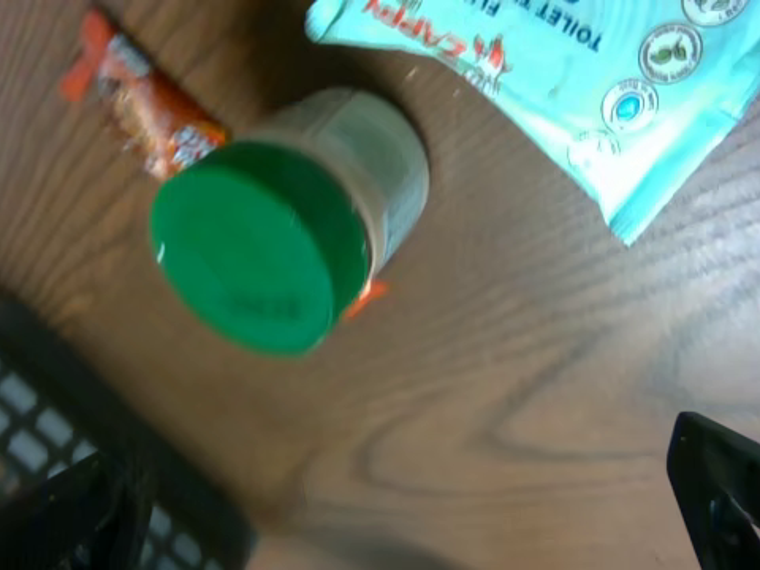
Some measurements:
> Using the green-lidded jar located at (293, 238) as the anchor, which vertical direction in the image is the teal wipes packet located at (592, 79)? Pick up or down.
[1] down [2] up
[2] up
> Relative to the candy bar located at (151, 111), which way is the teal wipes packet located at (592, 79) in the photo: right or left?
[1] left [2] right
[2] right
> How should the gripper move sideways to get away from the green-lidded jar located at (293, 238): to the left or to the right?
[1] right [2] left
[1] right
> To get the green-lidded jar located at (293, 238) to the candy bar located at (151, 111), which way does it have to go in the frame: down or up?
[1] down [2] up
[2] up
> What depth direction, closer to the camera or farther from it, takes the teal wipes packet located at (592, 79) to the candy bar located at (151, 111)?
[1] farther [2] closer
[1] farther
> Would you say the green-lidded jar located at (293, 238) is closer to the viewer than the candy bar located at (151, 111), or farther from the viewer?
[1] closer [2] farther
[1] closer
